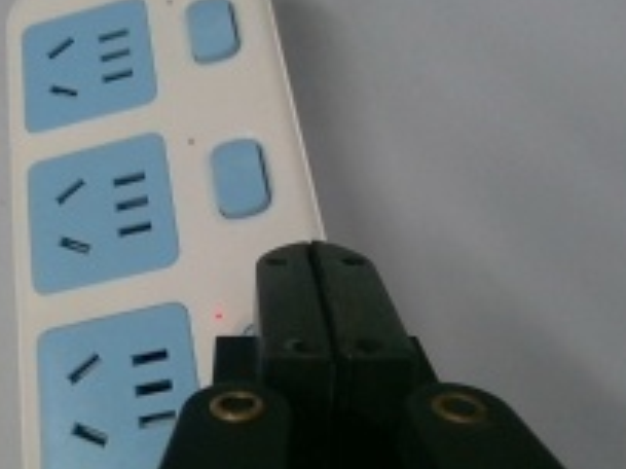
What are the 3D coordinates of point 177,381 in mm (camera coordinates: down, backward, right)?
(29, -132, -27)

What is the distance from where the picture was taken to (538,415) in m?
0.152

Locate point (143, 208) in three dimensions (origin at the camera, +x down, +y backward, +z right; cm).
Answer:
(-0.6, -14.7, -3.8)

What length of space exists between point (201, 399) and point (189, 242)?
7.9cm

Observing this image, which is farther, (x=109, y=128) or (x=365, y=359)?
(x=109, y=128)

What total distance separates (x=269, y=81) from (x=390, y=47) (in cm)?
4.9

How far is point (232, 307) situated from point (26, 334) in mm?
46

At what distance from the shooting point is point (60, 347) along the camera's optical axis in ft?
0.450

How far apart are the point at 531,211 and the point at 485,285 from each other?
0.022m

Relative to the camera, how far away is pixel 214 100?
0.512 ft

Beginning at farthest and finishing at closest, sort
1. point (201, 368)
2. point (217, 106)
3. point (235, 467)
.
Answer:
point (217, 106)
point (201, 368)
point (235, 467)

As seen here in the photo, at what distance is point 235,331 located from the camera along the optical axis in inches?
5.32

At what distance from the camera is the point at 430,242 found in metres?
0.169

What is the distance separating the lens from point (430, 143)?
178 millimetres

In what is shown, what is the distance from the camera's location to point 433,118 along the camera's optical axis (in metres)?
0.181

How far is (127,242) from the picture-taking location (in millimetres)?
144

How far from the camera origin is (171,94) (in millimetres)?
158

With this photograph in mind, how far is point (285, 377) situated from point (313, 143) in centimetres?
11.4

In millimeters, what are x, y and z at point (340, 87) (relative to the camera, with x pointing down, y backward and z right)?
(-40, -188, 7)

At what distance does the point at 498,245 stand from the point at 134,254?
0.086m

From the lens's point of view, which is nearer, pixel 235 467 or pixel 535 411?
pixel 235 467

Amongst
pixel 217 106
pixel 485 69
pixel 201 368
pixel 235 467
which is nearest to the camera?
pixel 235 467

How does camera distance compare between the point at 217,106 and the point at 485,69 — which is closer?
the point at 217,106
